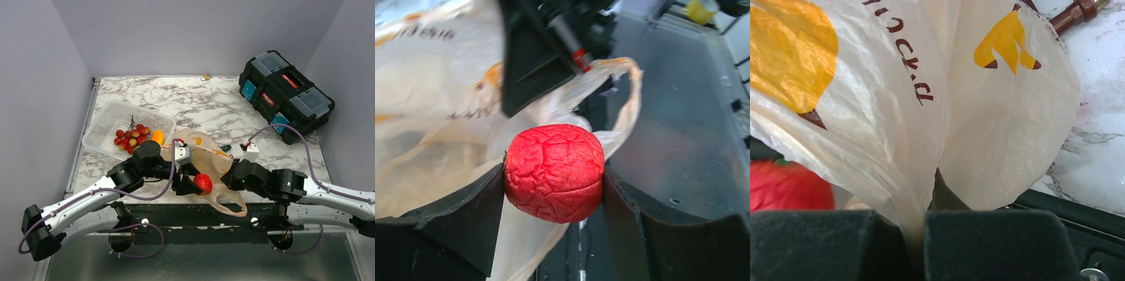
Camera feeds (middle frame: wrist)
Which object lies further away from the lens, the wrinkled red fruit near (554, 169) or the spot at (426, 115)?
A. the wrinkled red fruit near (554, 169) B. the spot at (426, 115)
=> B
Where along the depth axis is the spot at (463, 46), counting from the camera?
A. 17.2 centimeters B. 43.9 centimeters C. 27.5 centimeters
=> A
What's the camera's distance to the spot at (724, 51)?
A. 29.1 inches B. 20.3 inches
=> A
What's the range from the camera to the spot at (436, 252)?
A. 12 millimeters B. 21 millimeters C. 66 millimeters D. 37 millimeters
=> C
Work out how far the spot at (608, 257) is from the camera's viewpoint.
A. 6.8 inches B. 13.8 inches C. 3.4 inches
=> B
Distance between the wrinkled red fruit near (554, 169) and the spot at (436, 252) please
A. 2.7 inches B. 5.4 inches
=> A
